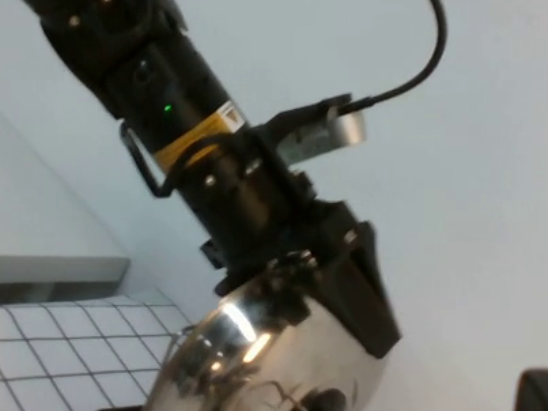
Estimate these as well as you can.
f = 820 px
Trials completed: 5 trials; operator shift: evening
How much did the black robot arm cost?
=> Can't tell from the photo
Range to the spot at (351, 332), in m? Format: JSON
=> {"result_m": 0.425}
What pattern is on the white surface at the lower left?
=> It has a grid of dark lines that divides it into squares.
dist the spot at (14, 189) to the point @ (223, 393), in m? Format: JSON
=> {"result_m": 0.554}
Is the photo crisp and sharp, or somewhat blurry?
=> Somewhat blurry
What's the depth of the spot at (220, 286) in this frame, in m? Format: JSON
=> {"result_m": 0.445}
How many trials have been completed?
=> 5 trials
